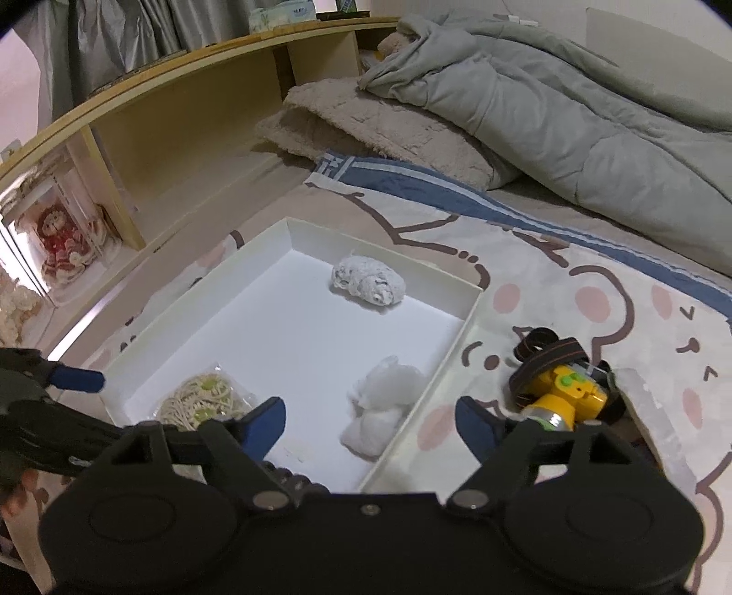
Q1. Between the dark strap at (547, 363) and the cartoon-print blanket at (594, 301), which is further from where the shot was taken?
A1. The cartoon-print blanket

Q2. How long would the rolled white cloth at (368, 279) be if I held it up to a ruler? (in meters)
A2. 0.083 meters

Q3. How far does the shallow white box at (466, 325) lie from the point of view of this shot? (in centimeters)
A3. 29.6 centimeters

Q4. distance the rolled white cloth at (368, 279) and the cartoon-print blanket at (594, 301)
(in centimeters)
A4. 25.5 centimeters

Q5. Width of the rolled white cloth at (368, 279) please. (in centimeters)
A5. 4.5 centimeters

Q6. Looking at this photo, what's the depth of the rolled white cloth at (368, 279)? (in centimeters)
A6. 35.0 centimeters

